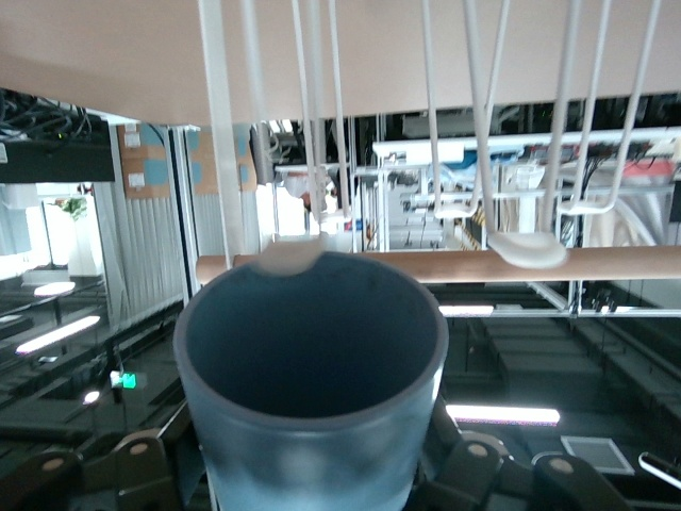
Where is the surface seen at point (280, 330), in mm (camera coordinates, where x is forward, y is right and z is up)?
(149, -23, -25)

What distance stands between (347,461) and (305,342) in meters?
0.063

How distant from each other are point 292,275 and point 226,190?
0.112 metres

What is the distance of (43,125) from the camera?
62.9 cm

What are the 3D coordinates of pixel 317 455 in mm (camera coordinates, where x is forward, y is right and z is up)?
(93, -6, -44)

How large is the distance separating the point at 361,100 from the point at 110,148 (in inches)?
19.60

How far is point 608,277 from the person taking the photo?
168mm

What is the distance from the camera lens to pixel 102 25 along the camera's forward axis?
33.0 centimetres

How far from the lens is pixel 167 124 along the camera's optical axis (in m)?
0.821

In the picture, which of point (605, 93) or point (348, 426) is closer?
point (348, 426)

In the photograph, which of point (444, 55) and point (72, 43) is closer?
point (72, 43)

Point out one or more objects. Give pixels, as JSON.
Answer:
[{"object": "white wire cup holder", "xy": [479, 128]}]

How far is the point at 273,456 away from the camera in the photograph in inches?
3.67

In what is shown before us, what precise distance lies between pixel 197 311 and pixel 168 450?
0.040 meters

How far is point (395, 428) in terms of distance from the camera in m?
0.098

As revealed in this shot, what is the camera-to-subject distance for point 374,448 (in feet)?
0.320

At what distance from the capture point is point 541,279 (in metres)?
0.176

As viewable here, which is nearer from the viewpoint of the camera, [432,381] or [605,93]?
[432,381]
